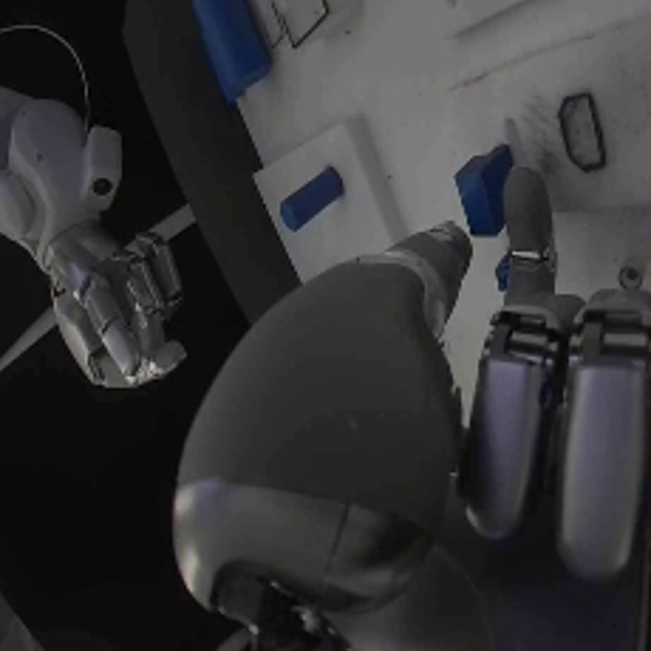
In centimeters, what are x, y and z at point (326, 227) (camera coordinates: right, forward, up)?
(0.0, 26.0, 5.2)

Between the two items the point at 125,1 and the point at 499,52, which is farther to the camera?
the point at 125,1

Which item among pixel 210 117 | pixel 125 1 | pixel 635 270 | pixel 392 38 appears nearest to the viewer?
pixel 635 270

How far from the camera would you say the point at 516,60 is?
0.354ft

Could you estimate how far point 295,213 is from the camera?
0.207m

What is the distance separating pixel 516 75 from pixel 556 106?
0.017 m

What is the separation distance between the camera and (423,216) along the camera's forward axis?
199 mm

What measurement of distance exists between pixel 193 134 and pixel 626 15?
46.9 cm

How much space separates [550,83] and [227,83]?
198 mm

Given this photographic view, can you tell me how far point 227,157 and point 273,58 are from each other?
0.179m

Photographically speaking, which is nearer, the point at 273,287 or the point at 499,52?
the point at 499,52

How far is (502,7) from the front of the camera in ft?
0.323

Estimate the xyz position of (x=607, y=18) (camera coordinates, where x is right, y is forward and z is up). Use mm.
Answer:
(81, 79, 75)

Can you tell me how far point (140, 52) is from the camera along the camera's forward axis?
49.1 cm

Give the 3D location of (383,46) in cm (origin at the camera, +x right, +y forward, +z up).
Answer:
(2.2, 15.9, 10.3)

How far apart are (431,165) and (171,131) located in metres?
0.475

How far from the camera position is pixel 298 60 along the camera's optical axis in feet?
0.699

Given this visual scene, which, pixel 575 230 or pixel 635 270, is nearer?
pixel 635 270

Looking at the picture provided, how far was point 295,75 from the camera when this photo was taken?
8.77 inches

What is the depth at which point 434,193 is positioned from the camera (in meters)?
0.184

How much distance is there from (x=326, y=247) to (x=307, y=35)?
0.418ft

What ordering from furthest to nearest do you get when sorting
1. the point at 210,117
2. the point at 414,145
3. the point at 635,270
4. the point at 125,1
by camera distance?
the point at 125,1
the point at 210,117
the point at 414,145
the point at 635,270

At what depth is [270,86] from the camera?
0.251 meters
